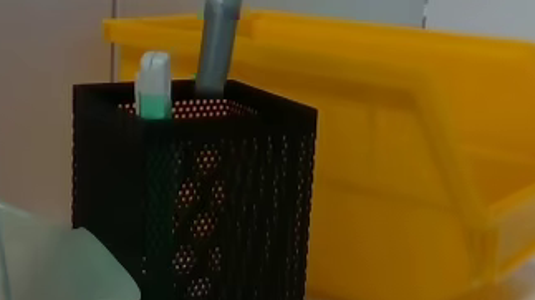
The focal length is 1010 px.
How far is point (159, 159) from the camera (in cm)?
34.6
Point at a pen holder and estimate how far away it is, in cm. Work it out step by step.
Pixel: (196, 199)
Edges: (103, 244), (307, 244)
Size in pixels = 307 - 103 = 204 px
Physical size ≈ 7.7 cm
Distance from the camera = focal length × physical size / size in pixels = 1010 × 7.7 / 204 = 38.1 cm
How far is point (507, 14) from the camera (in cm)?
85.0
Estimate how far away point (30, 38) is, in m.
0.52
